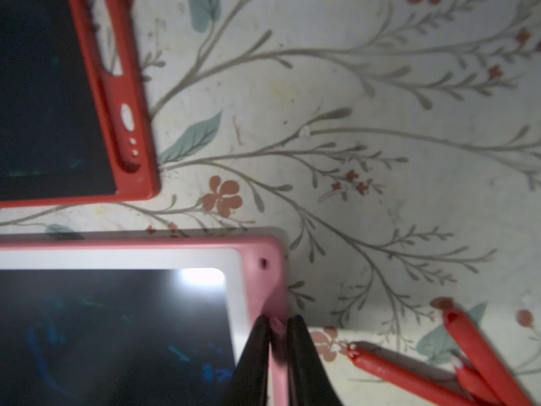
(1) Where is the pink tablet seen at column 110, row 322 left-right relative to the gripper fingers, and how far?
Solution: From here, 0.08 m to the left.
